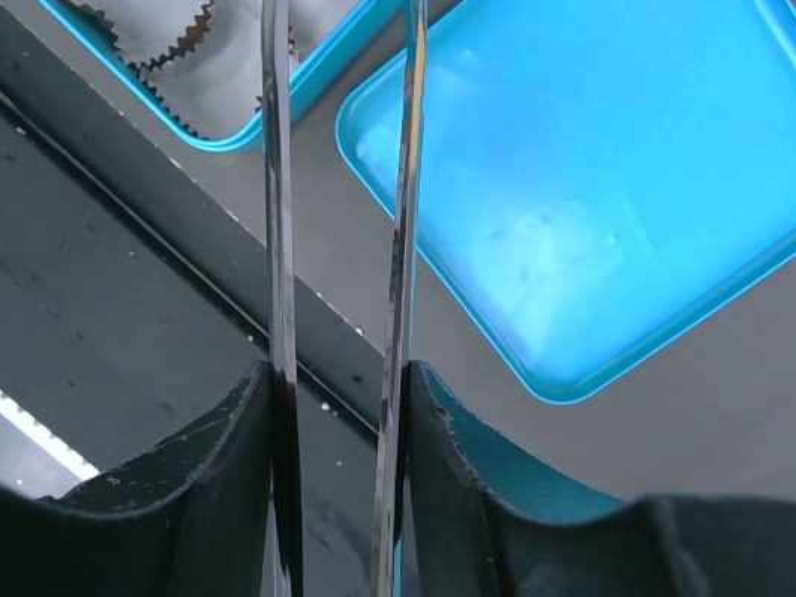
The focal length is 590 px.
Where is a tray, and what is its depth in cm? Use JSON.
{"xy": [630, 159], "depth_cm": 27.1}
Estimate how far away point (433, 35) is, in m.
0.263
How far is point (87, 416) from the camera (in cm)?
31.5
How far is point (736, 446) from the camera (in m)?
0.303
